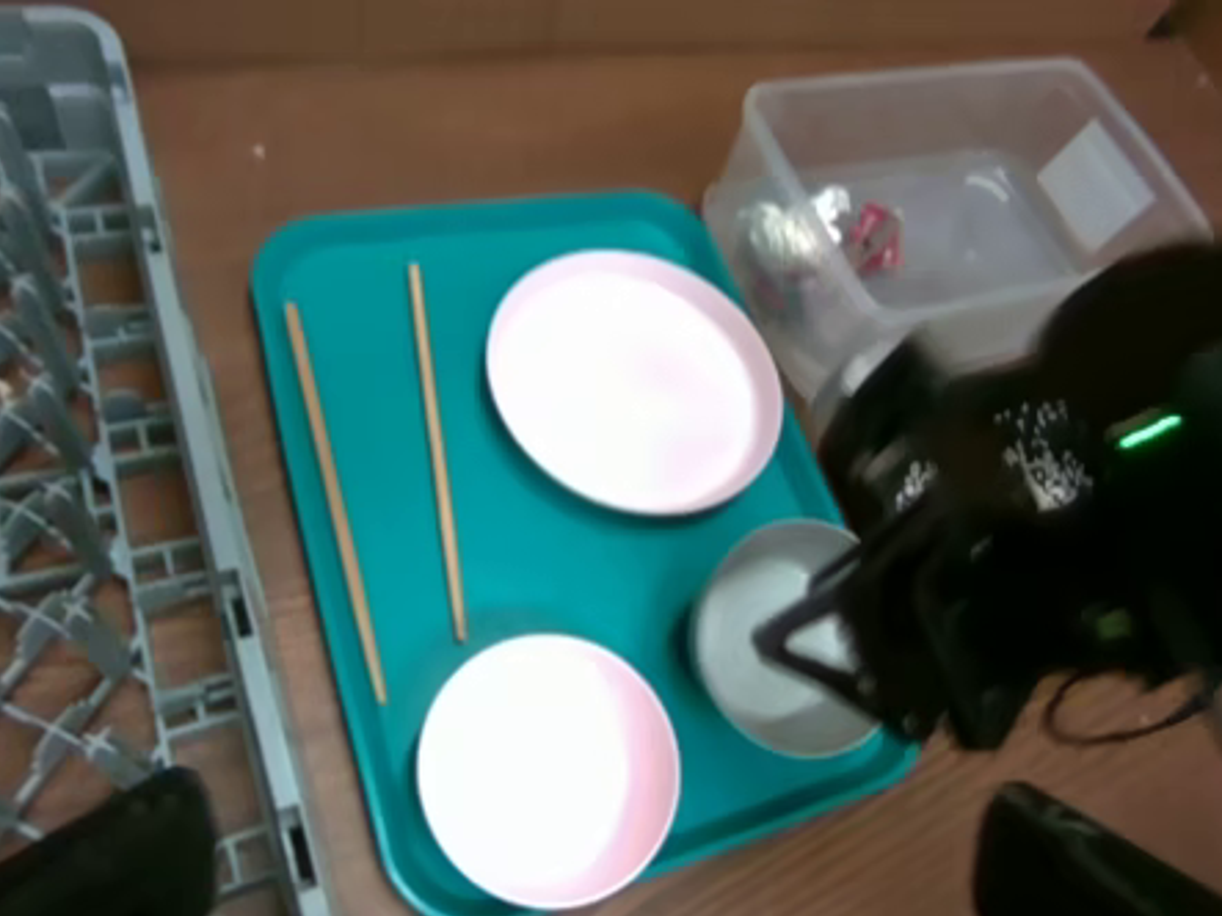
**Ignore everything else; how wide is the white plate near column 630, row 362? (in inches) Format: JSON**
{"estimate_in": 7.3}

**Tell me how wide the pink bowl near column 550, row 760 is. (in inches) Format: JSON**
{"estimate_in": 4.7}

**Which is at a greater distance from the camera, the white plate near column 630, row 362 or the pink bowl near column 550, row 760? Format: JSON**
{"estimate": "white plate"}

